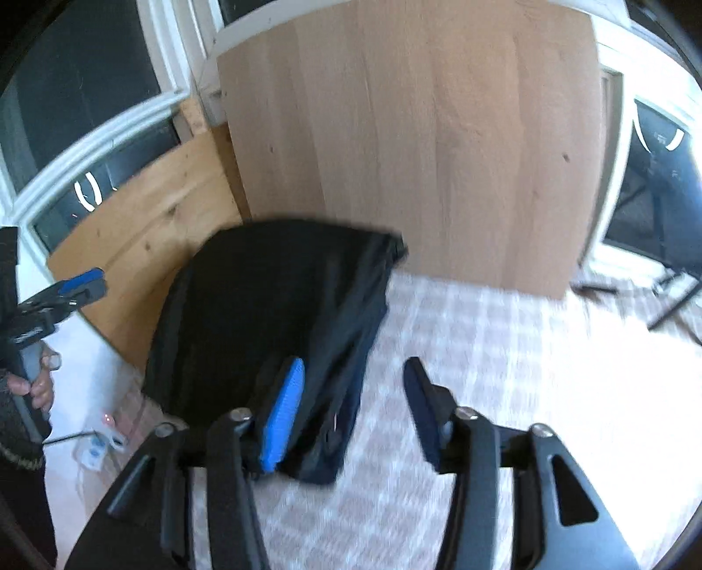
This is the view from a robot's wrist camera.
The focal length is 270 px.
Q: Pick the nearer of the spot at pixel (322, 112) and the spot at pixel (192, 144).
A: the spot at pixel (322, 112)
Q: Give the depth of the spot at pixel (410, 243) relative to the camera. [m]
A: roughly 0.393 m
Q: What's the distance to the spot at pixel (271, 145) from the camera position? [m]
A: roughly 0.381 m
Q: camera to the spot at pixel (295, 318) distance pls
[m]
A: roughly 0.219 m
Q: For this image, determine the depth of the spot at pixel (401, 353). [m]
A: roughly 0.326 m
